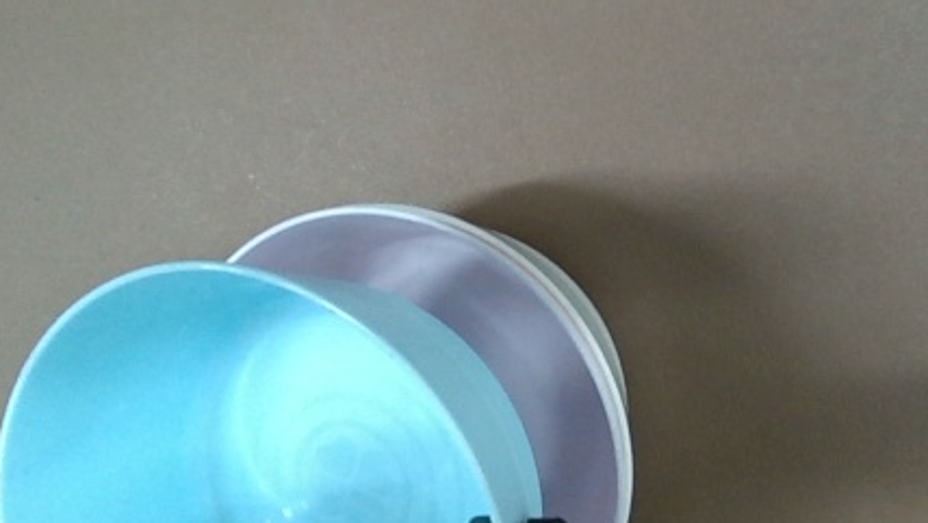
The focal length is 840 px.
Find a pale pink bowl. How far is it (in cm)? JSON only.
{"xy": [495, 333], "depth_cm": 21.5}
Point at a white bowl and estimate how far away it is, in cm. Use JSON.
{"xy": [619, 413], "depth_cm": 19.6}
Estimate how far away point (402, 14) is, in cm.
23.1
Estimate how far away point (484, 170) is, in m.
0.232
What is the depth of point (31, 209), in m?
0.277
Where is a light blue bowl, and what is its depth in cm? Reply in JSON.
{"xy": [233, 463], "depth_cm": 19.4}
